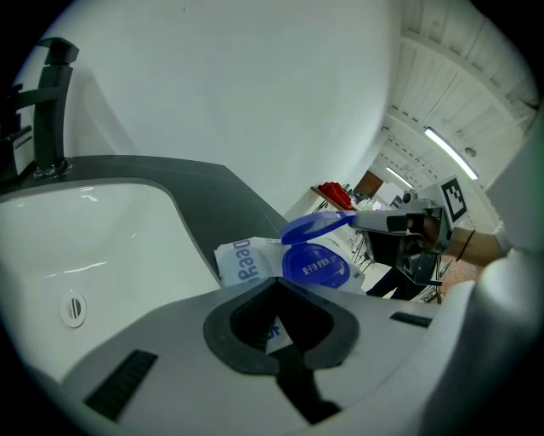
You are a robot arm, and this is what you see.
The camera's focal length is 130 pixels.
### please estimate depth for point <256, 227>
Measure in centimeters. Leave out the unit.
20.6

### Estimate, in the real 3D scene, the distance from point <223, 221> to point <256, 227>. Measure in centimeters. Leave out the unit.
5.2

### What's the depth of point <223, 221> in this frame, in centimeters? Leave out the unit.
18.1

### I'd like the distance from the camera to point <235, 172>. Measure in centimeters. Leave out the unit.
42.0

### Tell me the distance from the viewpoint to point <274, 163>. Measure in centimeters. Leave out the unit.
53.9

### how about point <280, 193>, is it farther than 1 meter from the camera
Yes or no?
No.

